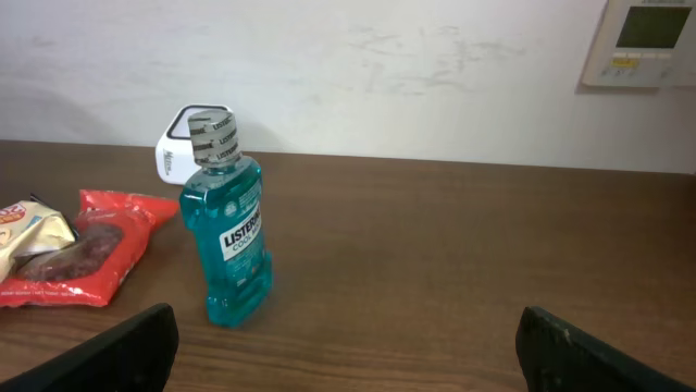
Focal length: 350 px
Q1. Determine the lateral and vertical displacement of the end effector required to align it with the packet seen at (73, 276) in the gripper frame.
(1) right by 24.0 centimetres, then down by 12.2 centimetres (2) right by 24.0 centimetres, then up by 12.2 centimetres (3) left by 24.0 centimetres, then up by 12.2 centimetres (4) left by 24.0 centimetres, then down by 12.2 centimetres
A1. 4

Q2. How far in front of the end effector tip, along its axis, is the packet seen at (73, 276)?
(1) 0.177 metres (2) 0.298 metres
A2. 1

